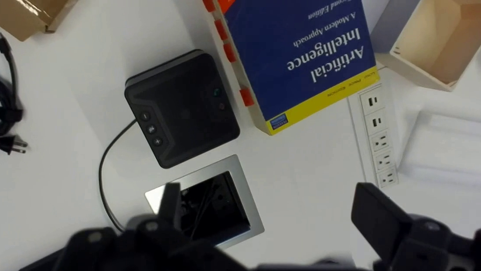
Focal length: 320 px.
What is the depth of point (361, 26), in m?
0.44
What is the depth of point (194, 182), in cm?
52.6
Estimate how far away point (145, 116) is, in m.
0.40
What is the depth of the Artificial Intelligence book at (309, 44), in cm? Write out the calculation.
True span ≈ 19.1 cm
Opposite edges: (234, 70), (366, 25)
Span in pixels = sqrt((366 - 234)^2 + (70 - 25)^2) = 139 px
Depth = focal length * true span / span in pixels = 320 * 19.1 / 139 = 44.0 cm
